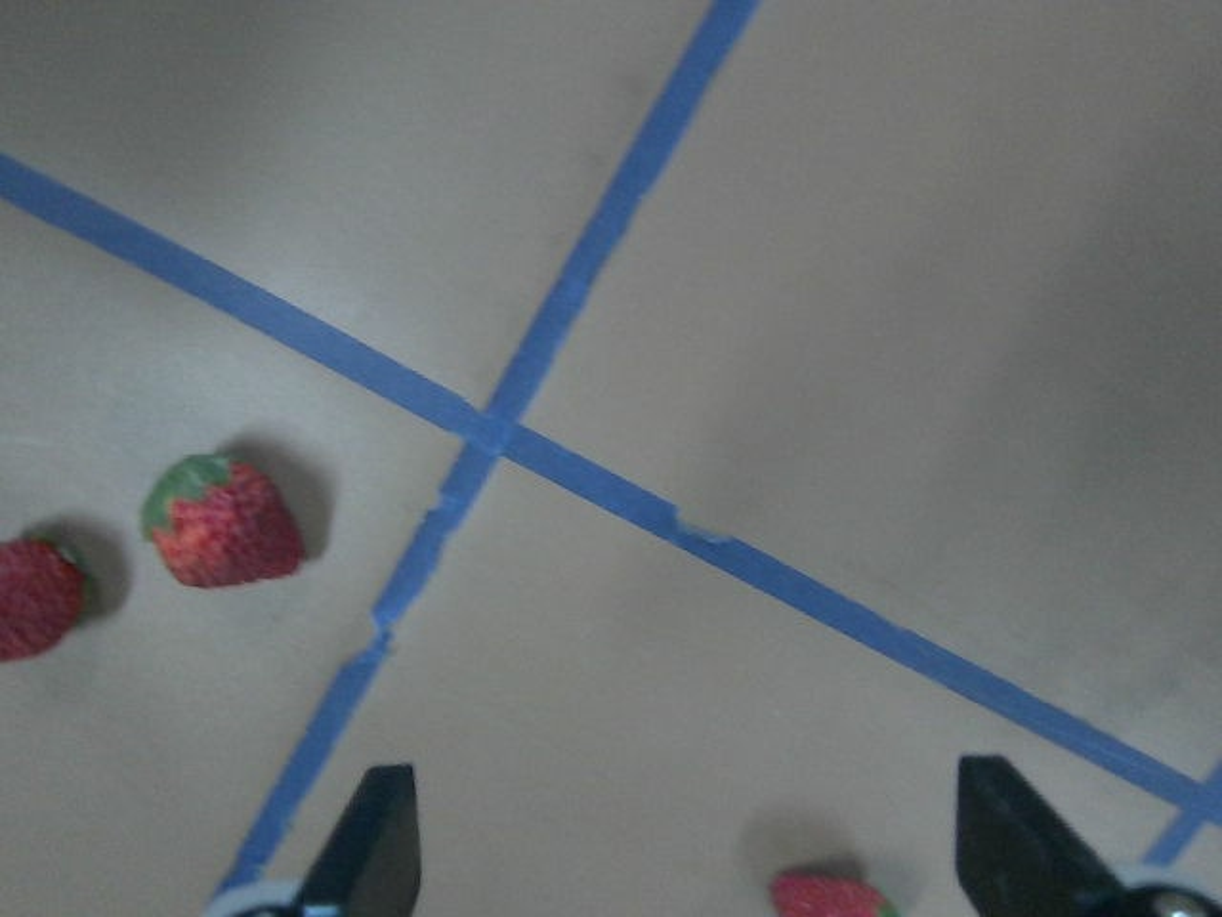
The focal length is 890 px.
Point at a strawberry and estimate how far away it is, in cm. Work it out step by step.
Location: (218, 520)
Endpoints: (210, 455), (229, 583)
Apparent size = sqrt((229 - 210)**2 + (583 - 455)**2) = 129 px
Physical size ~ 3.1 cm
Distance from the camera = focal length * physical size / apparent size = 890 * 3.1 / 129 = 21.4 cm
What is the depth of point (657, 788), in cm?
25.7
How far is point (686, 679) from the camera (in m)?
0.25
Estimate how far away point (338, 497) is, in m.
0.23
